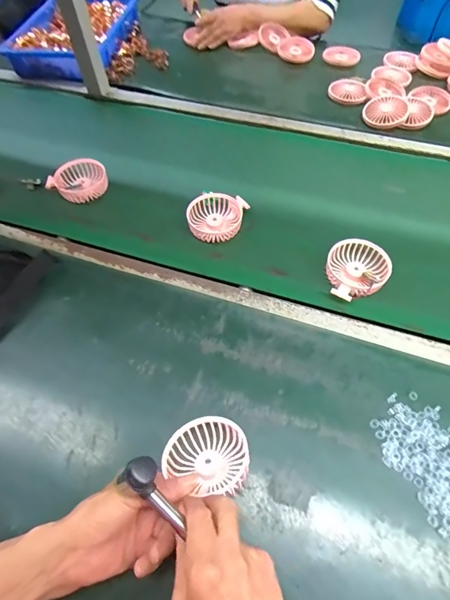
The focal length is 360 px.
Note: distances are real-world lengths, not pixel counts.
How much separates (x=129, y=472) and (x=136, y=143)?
0.963 m

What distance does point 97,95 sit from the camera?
2.593ft

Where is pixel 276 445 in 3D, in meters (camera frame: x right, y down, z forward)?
(0.059, 0.169, 0.418)

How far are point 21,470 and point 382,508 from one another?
0.400m

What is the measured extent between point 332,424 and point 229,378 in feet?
0.441

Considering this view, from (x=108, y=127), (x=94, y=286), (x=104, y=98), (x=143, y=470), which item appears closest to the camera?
(x=143, y=470)

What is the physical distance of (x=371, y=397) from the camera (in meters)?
0.440

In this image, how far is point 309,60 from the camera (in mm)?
884

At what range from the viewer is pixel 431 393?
44.0cm

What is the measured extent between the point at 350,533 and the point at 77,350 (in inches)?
15.11

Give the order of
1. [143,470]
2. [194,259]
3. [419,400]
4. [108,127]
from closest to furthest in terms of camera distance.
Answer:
[143,470] < [419,400] < [194,259] < [108,127]

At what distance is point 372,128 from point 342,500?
679 mm

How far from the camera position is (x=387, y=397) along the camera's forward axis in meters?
0.439

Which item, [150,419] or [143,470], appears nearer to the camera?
[143,470]

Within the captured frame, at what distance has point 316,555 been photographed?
0.365 metres

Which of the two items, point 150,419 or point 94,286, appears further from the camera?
point 94,286

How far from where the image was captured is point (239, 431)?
0.401 m

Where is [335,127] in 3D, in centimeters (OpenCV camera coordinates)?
(22.6, -35.5, 74.0)

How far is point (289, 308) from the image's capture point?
1.693 ft

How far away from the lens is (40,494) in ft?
1.324

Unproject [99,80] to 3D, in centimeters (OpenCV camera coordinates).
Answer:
(-27.3, -48.0, 78.7)

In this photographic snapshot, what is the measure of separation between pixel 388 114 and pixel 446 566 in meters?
0.743

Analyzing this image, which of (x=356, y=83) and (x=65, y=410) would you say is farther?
(x=356, y=83)
